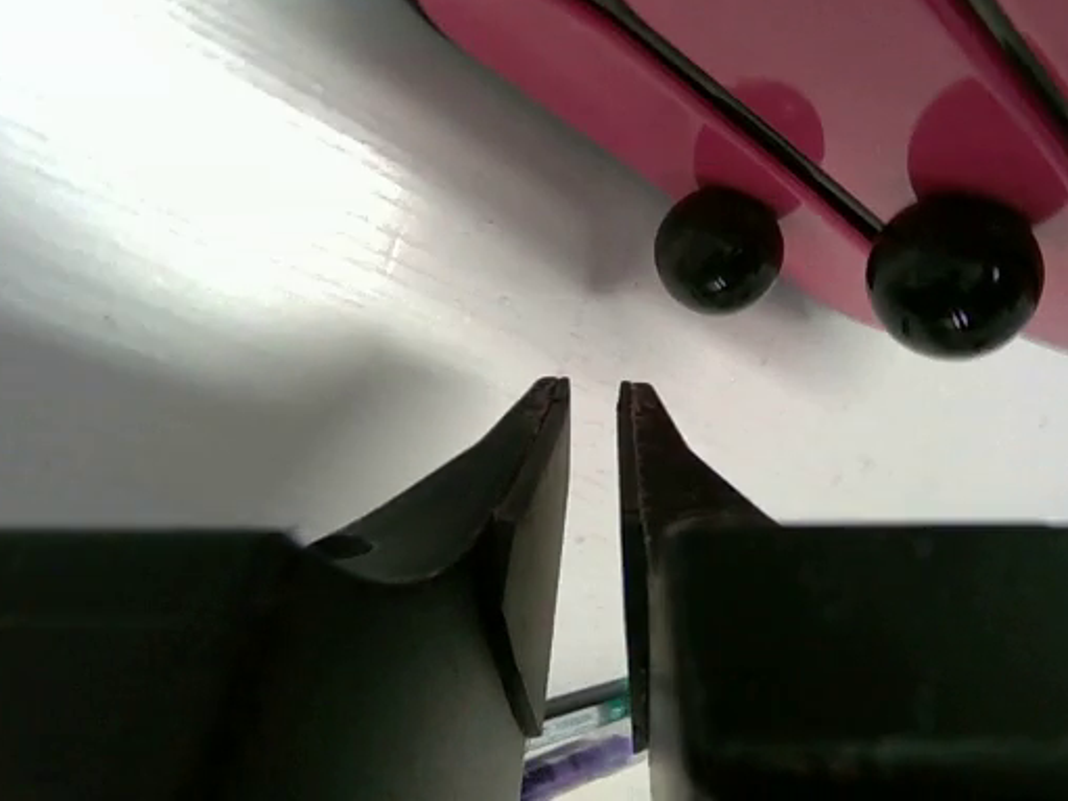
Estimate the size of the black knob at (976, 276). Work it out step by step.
Real size ≈ 2.9 cm
Edge pixels: (868, 276), (1043, 276)
Size in the image = 1043 − 868 = 175 px
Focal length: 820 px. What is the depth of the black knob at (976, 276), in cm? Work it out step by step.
Distance from the camera = focal length × real size ÷ size in the image = 820 × 2.9 ÷ 175 = 13.6 cm
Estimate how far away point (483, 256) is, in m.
0.20
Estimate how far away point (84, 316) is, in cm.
14.8
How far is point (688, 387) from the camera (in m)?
0.24
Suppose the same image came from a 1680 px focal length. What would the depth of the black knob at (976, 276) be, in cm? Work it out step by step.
Distance from the camera = focal length × real size ÷ size in the image = 1680 × 2.9 ÷ 175 = 27.8 cm
